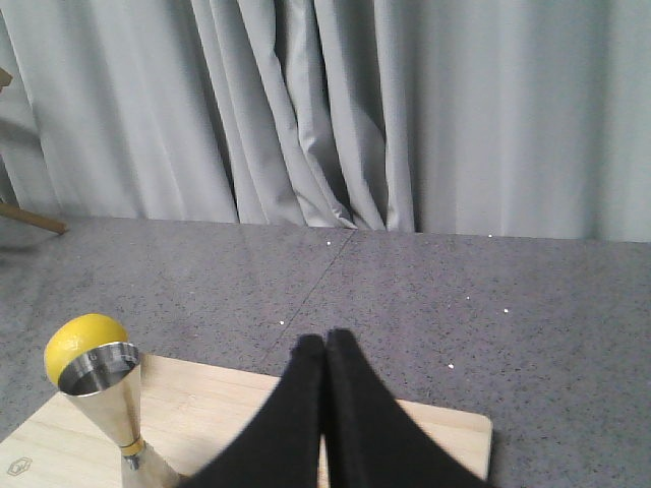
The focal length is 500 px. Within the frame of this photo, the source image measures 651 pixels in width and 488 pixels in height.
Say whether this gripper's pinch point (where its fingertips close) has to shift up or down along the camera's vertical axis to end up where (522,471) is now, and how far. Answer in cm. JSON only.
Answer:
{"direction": "down", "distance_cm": 13.2}

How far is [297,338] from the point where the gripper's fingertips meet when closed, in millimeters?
405

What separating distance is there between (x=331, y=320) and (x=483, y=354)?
0.159m

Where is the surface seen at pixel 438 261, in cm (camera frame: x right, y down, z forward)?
(13.4, 3.5, 61.0)

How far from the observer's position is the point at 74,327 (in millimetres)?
434

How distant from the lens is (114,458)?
38.1cm

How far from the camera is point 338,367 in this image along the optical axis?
0.308 feet

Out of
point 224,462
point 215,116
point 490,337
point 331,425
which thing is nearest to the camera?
point 224,462

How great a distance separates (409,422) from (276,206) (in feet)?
2.250

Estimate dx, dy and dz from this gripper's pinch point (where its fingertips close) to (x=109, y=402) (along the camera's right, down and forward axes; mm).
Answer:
(-128, 66, 173)

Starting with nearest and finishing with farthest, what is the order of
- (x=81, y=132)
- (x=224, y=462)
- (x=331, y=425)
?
1. (x=224, y=462)
2. (x=331, y=425)
3. (x=81, y=132)

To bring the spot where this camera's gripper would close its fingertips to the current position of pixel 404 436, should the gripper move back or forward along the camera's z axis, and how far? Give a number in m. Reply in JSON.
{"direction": "back", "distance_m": 0.044}

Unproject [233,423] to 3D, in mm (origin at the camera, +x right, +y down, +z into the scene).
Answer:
(-76, 150, 396)

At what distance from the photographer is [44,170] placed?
35.45 inches

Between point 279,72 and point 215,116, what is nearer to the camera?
point 279,72

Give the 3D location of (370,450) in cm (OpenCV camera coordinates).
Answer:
(0.6, 3.0, 6.9)

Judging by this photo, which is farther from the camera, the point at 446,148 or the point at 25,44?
the point at 25,44

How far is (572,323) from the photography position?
0.476 meters

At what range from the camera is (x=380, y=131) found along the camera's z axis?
0.656 metres

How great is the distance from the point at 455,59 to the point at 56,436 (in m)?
0.566

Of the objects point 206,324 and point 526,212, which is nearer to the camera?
point 206,324

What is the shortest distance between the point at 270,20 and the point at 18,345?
48.1cm

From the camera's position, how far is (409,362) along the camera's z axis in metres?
0.458

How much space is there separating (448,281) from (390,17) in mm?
307

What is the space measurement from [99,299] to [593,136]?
2.056 feet

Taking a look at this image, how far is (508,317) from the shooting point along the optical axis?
0.496 meters

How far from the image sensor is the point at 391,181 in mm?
661
